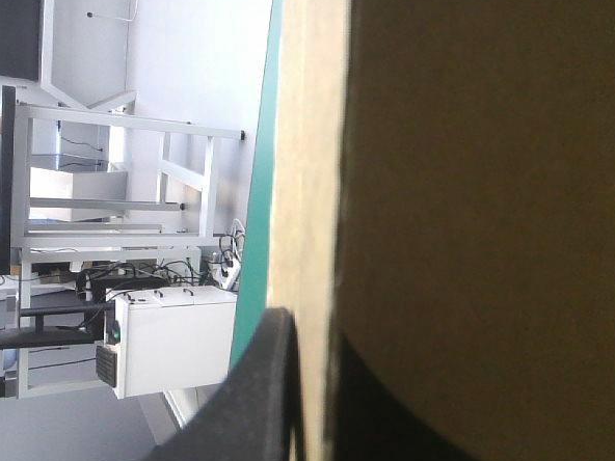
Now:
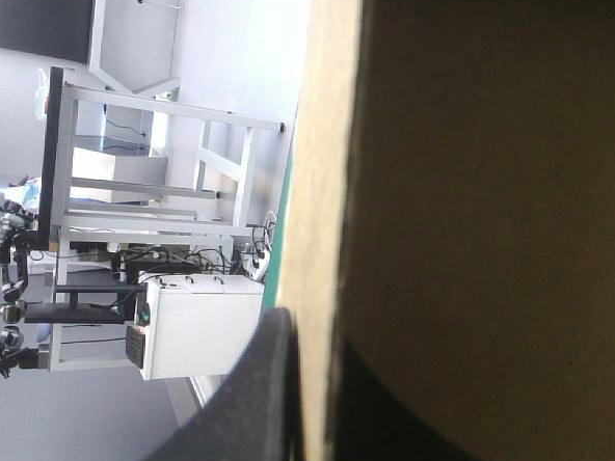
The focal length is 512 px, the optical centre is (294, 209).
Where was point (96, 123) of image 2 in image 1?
[51, 140]
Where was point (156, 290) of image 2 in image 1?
[124, 306]
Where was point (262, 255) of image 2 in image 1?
[230, 264]
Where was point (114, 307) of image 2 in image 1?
[82, 328]
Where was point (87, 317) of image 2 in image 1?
[54, 339]
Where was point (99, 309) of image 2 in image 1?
[66, 331]
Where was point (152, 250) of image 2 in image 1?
[117, 267]
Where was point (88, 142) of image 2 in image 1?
[44, 161]
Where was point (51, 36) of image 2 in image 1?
out of view
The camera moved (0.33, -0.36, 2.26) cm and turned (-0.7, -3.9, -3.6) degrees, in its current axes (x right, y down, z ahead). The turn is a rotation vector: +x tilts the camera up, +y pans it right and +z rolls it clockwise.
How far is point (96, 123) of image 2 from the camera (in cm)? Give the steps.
In image 1: (51, 140)
Lens distortion: small
With the camera's turn undone = (51, 140) rotated by (0.7, 3.9, 3.6) degrees = (97, 122)
Parallax in x = 97 − 96 = 1 px, too small to triangulate
Estimated depth ≈ 359.4 cm
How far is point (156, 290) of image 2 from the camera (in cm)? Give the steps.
In image 1: (124, 306)
Lens distortion: small
With the camera's turn undone = (124, 306) rotated by (0.7, 3.9, 3.6) degrees = (157, 288)
Parallax in y = 288 − 290 = -2 px, too small to triangulate
Estimated depth ≈ 227.1 cm
